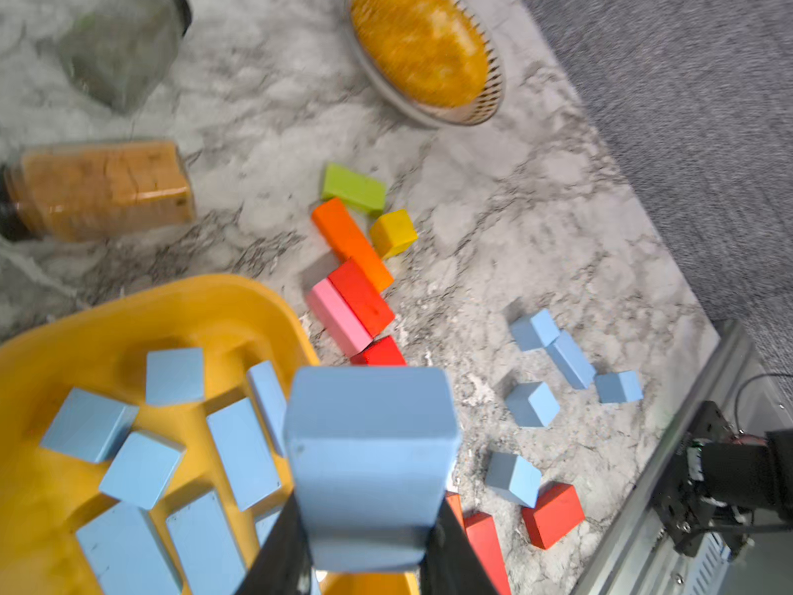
> Getting the red block at <556, 515> to the blue brick at <145, 463> means moving it which way on screen, right or left?
left
> If the robot picked up the blue block at <373, 436>, which horizontal direction would it need to carry it to reach the blue brick at <145, 463>?
left
> Depth check: is the red block at <556, 515> closer to or farther from the camera than the blue block at <373, 436> is? Answer closer or farther.
farther
> If the gripper fingers can only open to 1 cm, is the blue brick at <145, 463> narrow enough to fit between them? Return a boolean.
False
> In terms of distance from the camera, is the blue block at <373, 436> closer or farther than the blue brick at <145, 463>?
closer
